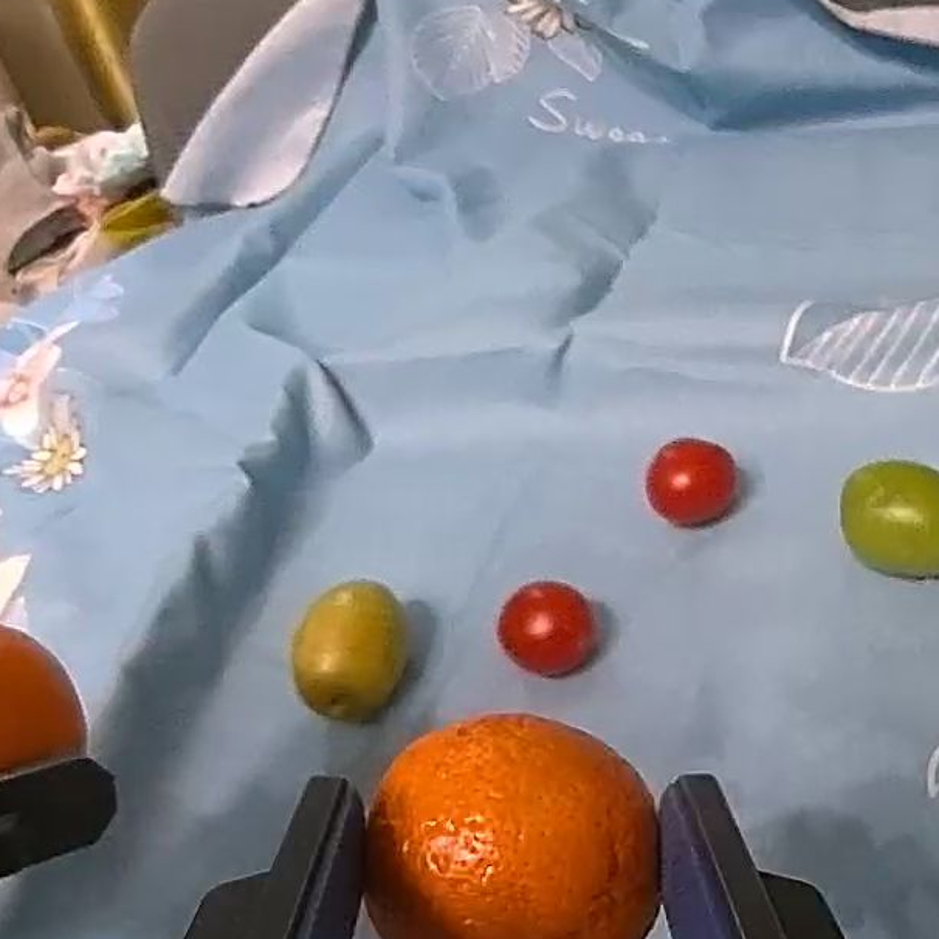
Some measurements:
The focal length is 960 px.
<question>If a zoomed-in crop is centered on the orange fruit at (513, 831) and I want it on the green fruit at (908, 516) instead, which way do I slide the crop, right or left?</question>
<answer>Right</answer>
<question>Subtracting the camera distance of the orange fruit at (513, 831) from that of the bright red tomato at (547, 628), is the result negative or positive?</question>
<answer>Positive</answer>
<question>Would a block dropped immediately to the image-right of the orange fruit at (513, 831) crowd the space between the orange fruit at (513, 831) and the green fruit at (908, 516)?</question>
<answer>Yes</answer>
<question>A list sorted from nearest to farthest from the camera puts the orange fruit at (513, 831) before the bright red tomato at (547, 628). Is that order wrong or correct?</question>
<answer>Correct</answer>
